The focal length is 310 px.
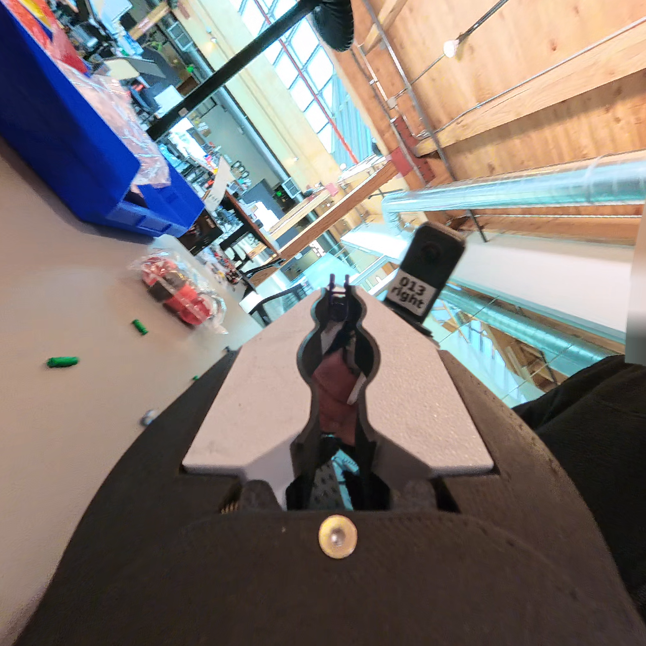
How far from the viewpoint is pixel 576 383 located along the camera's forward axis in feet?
1.177

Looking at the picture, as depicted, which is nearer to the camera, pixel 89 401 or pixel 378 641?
pixel 378 641

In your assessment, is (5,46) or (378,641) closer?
(378,641)

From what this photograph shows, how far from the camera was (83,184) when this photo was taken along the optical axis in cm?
37.5

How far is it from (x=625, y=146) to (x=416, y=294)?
3119mm

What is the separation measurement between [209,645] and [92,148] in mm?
471

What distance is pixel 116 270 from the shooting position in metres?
0.376

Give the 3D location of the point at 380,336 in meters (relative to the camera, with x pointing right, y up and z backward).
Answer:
(0.019, -0.004, -0.100)

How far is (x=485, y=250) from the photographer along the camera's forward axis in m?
3.485

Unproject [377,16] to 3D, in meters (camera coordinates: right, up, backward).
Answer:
(0.580, 3.199, -3.184)

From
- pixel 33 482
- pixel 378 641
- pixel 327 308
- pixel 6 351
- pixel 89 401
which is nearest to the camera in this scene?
pixel 378 641

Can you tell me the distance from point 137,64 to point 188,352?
3445 mm

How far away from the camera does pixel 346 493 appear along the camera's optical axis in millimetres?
470

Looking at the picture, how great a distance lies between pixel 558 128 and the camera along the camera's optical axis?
2464mm

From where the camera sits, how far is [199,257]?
1905 mm

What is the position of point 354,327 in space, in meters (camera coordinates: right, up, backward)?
(0.013, -0.002, -0.124)

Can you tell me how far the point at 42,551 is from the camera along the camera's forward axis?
15.1 cm

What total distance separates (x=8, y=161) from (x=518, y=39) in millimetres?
3335

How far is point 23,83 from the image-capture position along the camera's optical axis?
1.159 ft

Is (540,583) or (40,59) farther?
(40,59)

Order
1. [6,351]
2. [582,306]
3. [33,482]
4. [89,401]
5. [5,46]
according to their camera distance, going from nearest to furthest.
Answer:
[33,482]
[6,351]
[89,401]
[5,46]
[582,306]

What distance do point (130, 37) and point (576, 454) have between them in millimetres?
7433

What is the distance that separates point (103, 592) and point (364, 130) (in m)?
5.671
